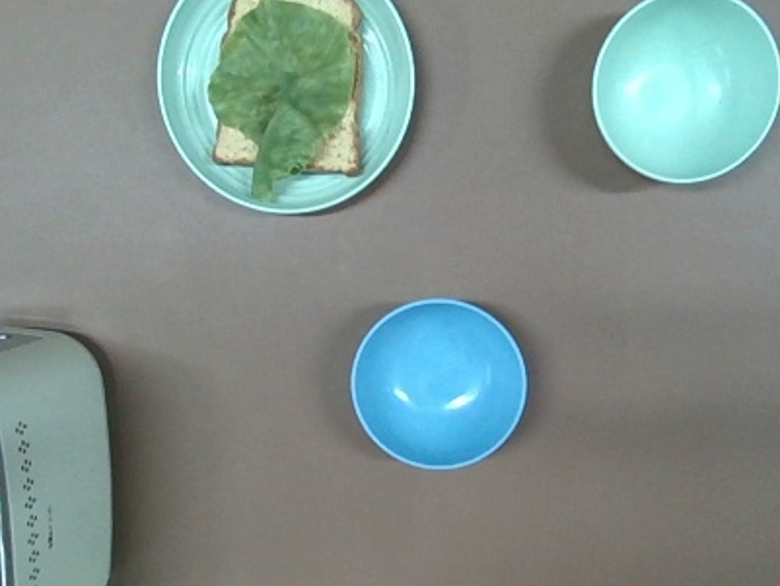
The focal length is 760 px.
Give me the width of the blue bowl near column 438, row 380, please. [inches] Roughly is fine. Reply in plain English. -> Somewhere near 6 inches.
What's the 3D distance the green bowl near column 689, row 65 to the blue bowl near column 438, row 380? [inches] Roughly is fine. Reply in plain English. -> About 12 inches, straight-line.
